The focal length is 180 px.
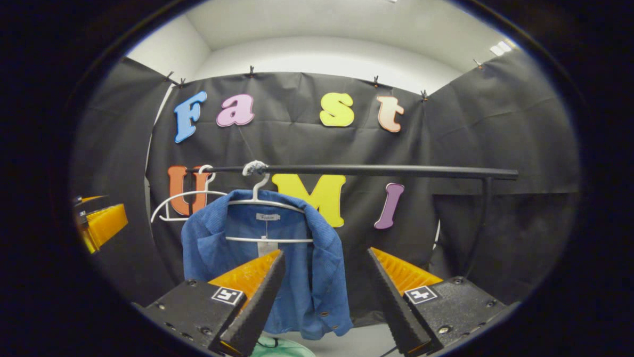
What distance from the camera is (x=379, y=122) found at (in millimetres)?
910

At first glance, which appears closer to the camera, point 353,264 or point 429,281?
point 429,281

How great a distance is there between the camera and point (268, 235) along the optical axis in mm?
355

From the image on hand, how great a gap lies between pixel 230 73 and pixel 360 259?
1.622 meters

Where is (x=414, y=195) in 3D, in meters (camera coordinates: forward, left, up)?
(0.891, -0.572, -0.112)

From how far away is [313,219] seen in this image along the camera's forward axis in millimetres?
334

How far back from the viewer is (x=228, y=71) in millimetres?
887

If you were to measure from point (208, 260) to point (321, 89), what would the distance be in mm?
1049

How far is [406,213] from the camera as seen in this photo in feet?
2.866

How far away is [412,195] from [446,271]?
61.9 centimetres

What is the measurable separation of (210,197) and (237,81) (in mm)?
823

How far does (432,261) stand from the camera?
32.19 inches

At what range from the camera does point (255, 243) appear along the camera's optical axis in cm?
34.5

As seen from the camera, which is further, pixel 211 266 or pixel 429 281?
pixel 211 266

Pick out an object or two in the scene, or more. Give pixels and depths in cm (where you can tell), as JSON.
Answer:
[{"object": "blue shirt", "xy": [307, 265], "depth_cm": 35.9}, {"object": "white hanger", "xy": [267, 204]}, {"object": "black rail", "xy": [387, 171], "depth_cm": 22.6}, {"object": "green laundry hamper", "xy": [278, 356]}]

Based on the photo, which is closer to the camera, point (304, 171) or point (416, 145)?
point (304, 171)

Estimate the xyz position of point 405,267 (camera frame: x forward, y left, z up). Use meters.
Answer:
(0.096, -0.064, -0.073)

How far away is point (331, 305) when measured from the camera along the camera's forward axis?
0.284 metres
